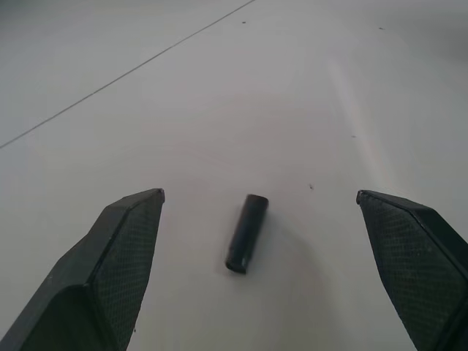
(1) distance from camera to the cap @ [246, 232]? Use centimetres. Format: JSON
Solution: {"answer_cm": 11.6}
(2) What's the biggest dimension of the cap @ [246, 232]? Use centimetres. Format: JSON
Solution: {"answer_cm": 3.3}
